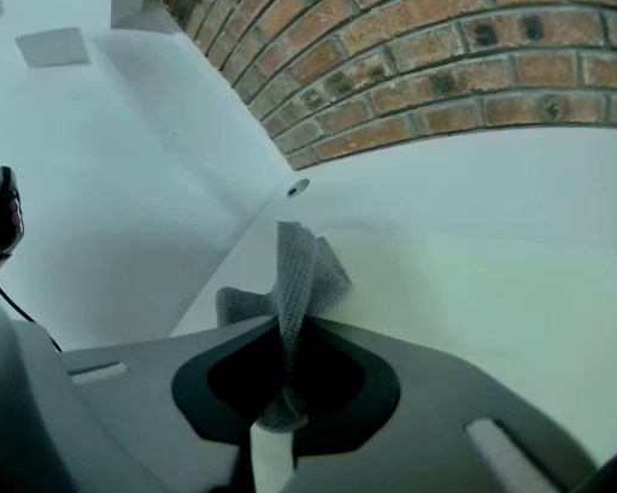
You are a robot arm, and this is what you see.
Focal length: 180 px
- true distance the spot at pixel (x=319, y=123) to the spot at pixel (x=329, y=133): 31 millimeters
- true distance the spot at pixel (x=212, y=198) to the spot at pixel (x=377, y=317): 431 millimeters
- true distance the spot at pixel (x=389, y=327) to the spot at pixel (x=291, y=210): 301 millimeters
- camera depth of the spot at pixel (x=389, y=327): 155 millimeters
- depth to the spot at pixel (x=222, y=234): 440 millimeters
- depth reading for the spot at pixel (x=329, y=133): 367 millimeters
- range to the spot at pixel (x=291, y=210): 387 millimeters
